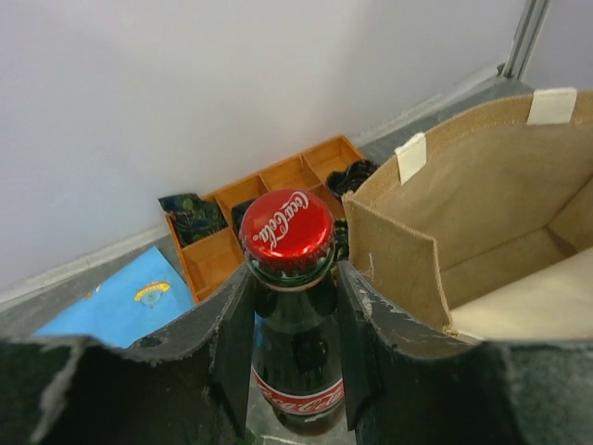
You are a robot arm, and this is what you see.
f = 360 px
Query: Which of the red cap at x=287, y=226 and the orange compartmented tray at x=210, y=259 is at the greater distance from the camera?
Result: It's the orange compartmented tray.
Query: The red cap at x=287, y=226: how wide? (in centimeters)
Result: Around 2.9 cm across.
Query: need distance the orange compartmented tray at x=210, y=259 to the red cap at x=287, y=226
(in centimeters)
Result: Just about 49.7 cm.
